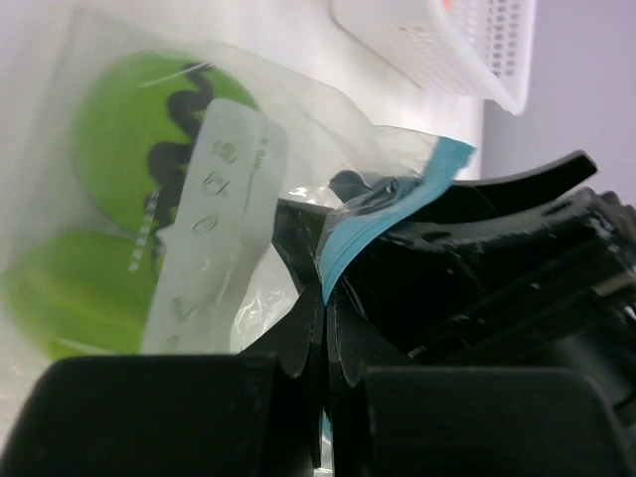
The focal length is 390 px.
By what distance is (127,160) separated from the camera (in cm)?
18.9

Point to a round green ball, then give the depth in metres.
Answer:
(124, 119), 0.189 metres

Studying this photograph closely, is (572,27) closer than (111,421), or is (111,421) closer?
(111,421)

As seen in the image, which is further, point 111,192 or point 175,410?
point 111,192

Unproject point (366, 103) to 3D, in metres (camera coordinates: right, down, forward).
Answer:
(0.041, -0.127, 0.365)

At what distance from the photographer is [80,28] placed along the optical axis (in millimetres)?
177

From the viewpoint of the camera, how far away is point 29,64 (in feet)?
0.536

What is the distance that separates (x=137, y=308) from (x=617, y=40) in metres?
0.699

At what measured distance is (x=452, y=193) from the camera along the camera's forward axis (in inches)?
7.17

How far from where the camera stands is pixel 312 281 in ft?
0.462

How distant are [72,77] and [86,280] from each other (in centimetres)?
9.4

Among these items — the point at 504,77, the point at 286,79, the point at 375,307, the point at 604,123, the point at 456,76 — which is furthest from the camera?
the point at 604,123

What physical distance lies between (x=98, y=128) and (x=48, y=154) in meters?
0.025

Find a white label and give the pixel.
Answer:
[214, 229]

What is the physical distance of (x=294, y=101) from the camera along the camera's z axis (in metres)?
0.289

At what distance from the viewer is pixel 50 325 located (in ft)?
0.550

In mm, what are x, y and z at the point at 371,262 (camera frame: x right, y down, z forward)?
(16, 8, 131)

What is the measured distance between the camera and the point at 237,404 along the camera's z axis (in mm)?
32

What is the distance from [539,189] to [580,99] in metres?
0.536
